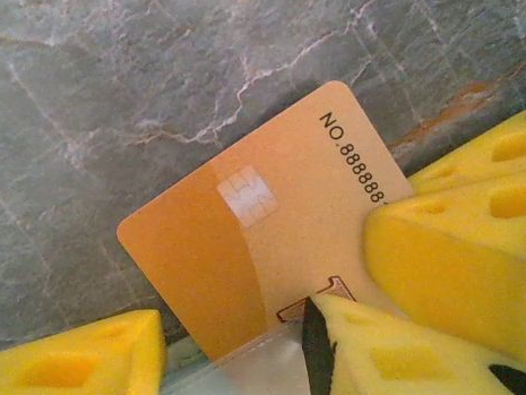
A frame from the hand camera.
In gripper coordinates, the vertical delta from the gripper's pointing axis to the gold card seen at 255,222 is 2.1 cm up.
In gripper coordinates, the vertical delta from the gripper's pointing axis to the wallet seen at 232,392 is 1.6 cm down.
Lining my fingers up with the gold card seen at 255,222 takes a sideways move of 0.4 cm to the right.
